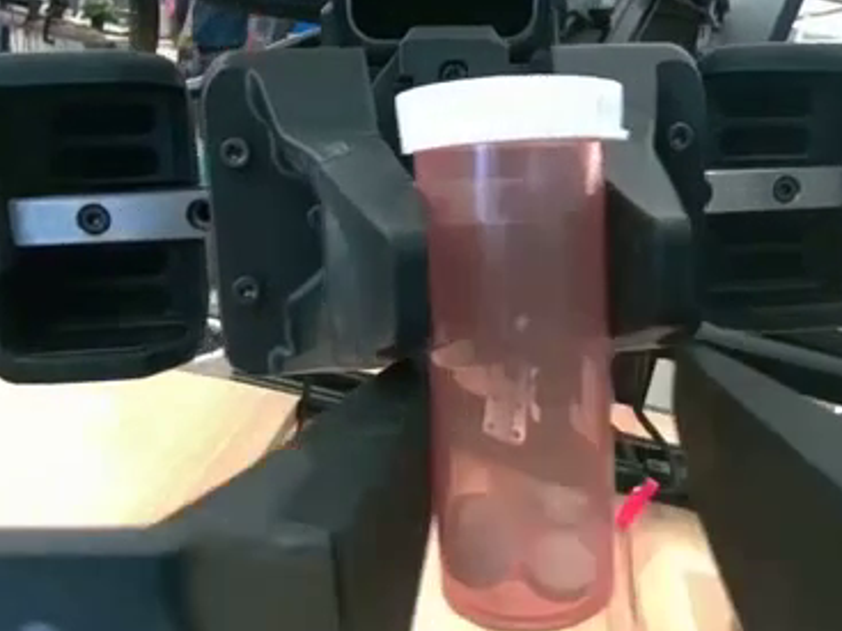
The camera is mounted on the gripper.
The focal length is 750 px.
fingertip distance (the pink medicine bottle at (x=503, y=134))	0.041 metres
